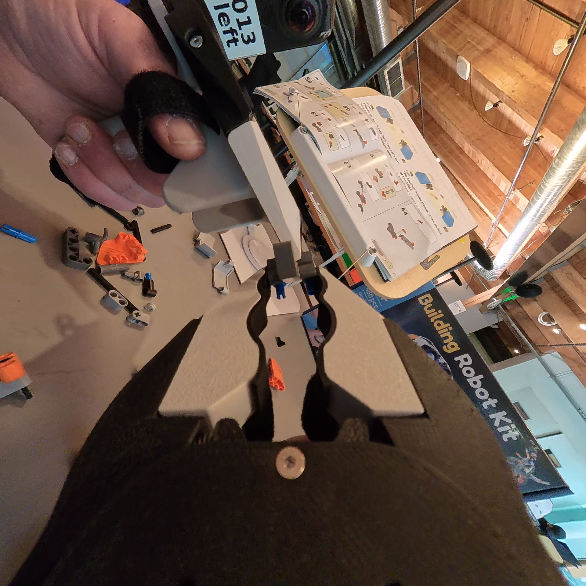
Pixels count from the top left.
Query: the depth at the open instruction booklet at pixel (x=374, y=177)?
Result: ~364 millimeters
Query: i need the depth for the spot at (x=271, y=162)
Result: ~116 millimeters
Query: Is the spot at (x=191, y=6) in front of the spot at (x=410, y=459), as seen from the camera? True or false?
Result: false
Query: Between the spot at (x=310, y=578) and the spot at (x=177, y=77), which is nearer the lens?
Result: the spot at (x=310, y=578)
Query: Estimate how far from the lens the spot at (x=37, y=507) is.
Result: ~117 millimeters
